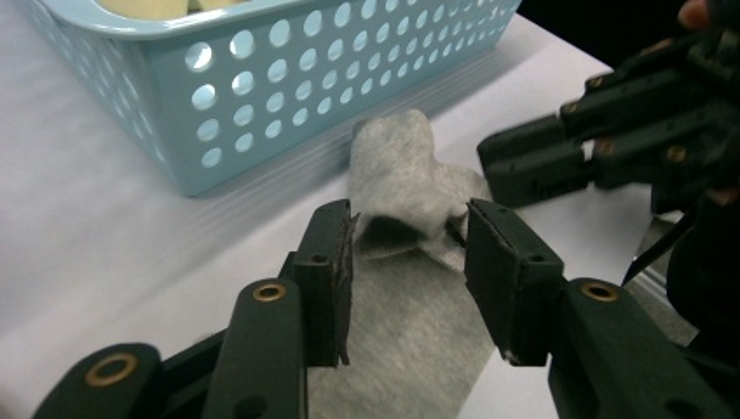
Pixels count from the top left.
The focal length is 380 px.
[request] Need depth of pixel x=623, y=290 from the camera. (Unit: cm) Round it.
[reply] 7
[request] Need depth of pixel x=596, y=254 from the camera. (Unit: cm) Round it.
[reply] 20
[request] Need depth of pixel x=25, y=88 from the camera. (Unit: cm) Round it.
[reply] 18
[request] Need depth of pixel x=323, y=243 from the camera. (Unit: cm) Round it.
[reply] 8
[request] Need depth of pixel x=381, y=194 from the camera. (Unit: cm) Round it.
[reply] 15
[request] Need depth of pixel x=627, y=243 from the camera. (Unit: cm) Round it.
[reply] 21
